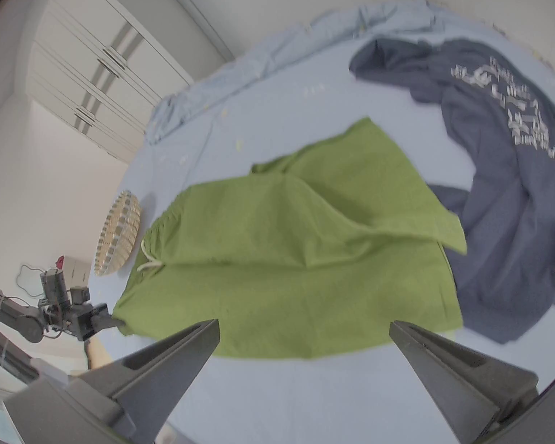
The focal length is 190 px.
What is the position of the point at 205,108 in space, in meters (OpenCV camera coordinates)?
(-0.285, -0.435, 0.650)

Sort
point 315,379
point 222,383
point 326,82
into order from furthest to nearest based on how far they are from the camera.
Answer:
point 326,82 > point 222,383 > point 315,379

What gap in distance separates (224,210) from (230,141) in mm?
235

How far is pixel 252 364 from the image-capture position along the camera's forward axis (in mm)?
190

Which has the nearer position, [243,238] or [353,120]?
[243,238]

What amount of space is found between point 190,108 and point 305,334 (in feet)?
2.88

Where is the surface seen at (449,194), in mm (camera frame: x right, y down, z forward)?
(181, -33, 148)

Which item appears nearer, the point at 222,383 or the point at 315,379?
the point at 315,379

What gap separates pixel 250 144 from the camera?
372 mm

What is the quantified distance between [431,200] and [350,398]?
0.22 m

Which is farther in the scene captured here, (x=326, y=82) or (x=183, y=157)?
(x=183, y=157)

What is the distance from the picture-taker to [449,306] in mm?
108

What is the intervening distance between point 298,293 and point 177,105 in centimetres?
104.6

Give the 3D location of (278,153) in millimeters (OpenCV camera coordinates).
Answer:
(0, -119, 316)

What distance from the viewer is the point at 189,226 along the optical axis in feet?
0.97

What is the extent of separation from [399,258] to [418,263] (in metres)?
0.02

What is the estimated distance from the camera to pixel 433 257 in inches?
5.19

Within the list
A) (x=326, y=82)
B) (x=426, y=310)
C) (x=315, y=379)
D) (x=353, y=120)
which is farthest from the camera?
(x=326, y=82)

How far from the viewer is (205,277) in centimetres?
25.7

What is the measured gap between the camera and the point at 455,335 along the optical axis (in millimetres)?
104

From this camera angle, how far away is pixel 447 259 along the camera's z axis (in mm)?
120

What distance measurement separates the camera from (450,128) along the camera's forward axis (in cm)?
17.4

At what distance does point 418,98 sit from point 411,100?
17mm
